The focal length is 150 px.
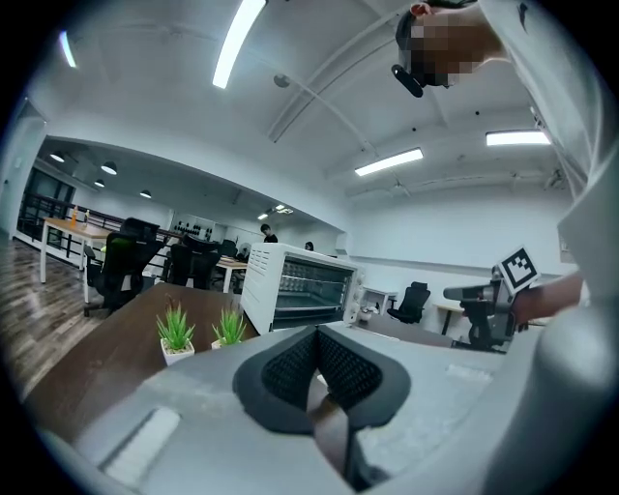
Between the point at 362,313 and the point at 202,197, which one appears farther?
the point at 202,197

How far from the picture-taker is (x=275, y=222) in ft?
17.380

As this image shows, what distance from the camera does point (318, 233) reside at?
479.1cm

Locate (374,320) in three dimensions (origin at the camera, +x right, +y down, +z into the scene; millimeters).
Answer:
(343, 391, 703)

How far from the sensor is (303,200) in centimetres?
319.8

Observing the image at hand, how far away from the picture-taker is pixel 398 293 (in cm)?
278.2

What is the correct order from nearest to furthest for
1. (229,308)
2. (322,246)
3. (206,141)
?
(229,308) < (206,141) < (322,246)

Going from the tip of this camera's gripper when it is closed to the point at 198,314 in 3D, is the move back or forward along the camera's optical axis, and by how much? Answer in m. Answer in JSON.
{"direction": "forward", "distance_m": 0.268}

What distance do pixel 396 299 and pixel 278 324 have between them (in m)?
3.190

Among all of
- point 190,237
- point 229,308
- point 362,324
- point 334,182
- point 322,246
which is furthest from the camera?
point 322,246

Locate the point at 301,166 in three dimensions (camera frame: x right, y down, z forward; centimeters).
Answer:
(-22.3, -185.4, 306.1)

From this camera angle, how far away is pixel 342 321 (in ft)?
1.764

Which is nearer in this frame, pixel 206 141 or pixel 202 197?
pixel 206 141

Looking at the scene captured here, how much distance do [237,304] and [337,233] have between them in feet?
12.612

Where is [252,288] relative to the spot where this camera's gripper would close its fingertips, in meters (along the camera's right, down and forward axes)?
(-0.186, 0.071, 0.310)

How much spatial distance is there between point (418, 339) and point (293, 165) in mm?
3428

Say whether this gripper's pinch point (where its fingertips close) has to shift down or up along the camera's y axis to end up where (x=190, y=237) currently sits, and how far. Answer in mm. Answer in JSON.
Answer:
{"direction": "up", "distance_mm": 152}

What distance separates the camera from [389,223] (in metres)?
3.159

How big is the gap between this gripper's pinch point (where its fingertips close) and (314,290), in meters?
0.603

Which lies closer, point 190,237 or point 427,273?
point 190,237

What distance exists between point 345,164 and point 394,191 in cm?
126.1

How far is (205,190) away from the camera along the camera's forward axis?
12.570ft

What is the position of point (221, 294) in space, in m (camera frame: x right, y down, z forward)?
(-0.431, 0.222, 0.617)

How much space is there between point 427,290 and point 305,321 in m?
2.880

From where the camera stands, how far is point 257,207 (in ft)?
15.820

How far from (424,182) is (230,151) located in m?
3.795

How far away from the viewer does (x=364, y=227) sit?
3687 mm
